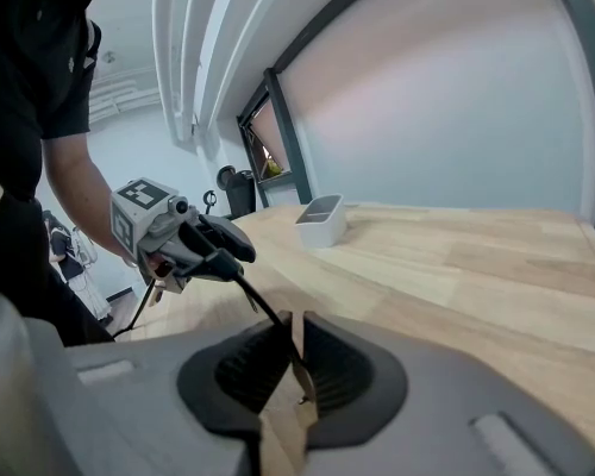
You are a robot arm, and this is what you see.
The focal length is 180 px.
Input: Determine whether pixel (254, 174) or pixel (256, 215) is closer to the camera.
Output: Pixel (256, 215).
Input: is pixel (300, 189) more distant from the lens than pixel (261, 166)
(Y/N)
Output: N
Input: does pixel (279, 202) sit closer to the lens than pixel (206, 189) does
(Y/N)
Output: Y
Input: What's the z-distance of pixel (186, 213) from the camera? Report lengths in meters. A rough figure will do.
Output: 0.2 meters from the camera.
